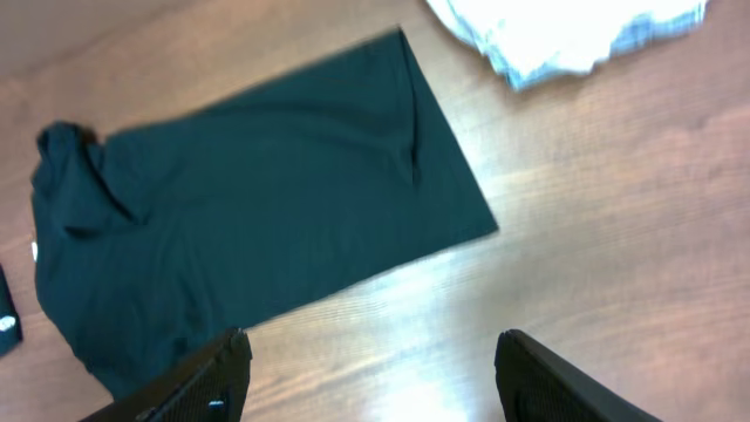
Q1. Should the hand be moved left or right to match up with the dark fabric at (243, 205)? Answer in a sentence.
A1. The lateral correction needed for the dark fabric at (243, 205) is to the left.

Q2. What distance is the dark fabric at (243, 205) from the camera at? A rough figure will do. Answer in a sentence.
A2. From the look of it, the dark fabric at (243, 205) is 50 cm from the camera.

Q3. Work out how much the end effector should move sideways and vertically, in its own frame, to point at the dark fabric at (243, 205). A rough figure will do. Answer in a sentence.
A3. Aligning the claw with the dark fabric at (243, 205) in the end effector's frame takes 17 cm to the left and 13 cm down.

